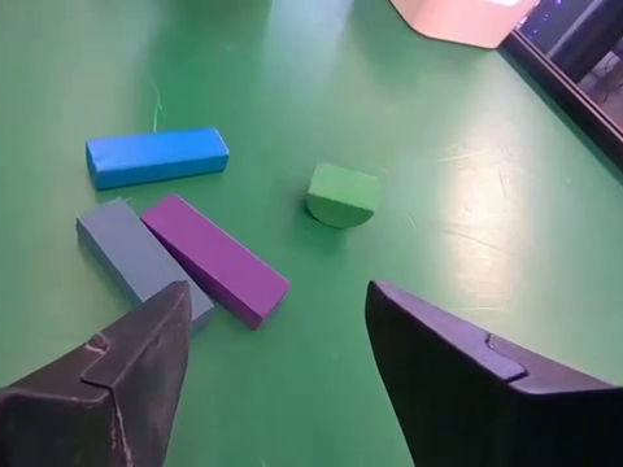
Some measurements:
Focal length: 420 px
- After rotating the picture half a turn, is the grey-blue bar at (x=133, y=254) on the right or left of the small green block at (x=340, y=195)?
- right
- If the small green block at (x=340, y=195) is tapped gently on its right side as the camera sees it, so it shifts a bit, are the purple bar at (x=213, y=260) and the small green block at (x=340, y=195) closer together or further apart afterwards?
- closer together
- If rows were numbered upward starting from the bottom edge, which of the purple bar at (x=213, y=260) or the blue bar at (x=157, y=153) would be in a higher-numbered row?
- the blue bar
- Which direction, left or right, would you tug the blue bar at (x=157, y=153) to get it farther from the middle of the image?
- left
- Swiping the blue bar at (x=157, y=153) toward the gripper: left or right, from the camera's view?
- right
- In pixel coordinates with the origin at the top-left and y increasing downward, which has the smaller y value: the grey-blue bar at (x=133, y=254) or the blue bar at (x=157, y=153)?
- the blue bar
